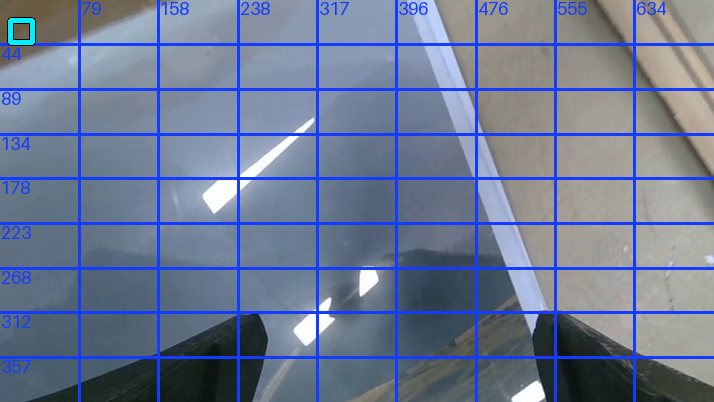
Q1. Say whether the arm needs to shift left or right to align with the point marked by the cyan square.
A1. left

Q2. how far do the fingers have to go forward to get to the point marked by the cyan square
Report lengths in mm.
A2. 146 mm

